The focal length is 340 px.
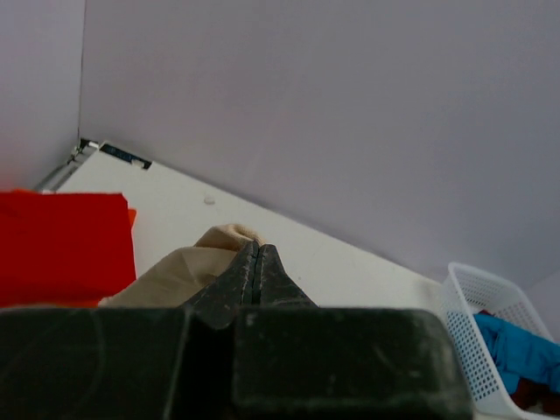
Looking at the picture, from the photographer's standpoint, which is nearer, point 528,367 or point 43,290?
point 43,290

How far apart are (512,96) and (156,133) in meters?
0.701

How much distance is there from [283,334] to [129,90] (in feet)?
2.494

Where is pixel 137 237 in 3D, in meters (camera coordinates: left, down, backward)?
(0.254, 0.045, -0.641)

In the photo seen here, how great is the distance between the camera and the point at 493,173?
2.352ft

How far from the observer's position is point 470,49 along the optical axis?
57.1 centimetres

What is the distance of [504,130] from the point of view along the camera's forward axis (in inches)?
25.77

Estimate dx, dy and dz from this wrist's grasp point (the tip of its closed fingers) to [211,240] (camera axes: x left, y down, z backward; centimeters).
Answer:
(2.3, -0.4, -1.0)

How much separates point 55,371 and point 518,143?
825mm

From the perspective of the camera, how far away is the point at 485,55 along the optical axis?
574 mm

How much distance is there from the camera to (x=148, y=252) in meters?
0.630

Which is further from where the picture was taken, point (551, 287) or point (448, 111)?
point (551, 287)

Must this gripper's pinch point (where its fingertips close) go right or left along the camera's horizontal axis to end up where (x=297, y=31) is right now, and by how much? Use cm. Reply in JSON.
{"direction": "right", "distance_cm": 4.7}

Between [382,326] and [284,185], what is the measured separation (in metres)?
0.776

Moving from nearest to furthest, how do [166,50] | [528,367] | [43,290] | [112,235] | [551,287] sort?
[43,290] < [112,235] < [166,50] < [528,367] < [551,287]

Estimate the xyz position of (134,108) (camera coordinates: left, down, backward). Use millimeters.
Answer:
(291, -218, -713)

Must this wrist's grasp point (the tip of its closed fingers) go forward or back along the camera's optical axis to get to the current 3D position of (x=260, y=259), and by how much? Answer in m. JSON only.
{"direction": "back", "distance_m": 0.027}

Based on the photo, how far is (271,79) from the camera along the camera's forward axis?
643 mm

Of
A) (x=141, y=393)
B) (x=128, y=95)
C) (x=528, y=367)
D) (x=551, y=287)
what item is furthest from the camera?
(x=551, y=287)

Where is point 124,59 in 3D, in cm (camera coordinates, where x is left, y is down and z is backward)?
(28.1, -29.0, -64.4)

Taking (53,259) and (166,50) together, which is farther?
(166,50)

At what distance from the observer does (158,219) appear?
691 millimetres

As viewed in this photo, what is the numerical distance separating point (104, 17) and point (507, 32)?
677 mm

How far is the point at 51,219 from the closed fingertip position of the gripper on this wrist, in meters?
0.497

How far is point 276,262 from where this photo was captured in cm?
11.8

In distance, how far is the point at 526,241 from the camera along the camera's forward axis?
0.821 meters

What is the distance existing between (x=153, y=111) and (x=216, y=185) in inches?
8.60
